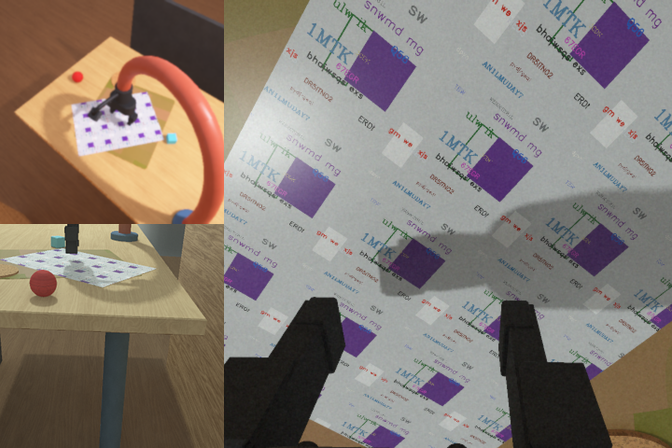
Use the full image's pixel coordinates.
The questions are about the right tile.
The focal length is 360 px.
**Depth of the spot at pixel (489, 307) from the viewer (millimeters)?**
178 millimeters

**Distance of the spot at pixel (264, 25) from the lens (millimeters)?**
132 millimeters

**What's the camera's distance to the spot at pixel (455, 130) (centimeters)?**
14.2 centimeters

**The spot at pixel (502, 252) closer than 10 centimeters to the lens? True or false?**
False

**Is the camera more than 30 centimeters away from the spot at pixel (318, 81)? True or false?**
False

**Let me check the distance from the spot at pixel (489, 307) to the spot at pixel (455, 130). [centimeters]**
8.9 centimeters

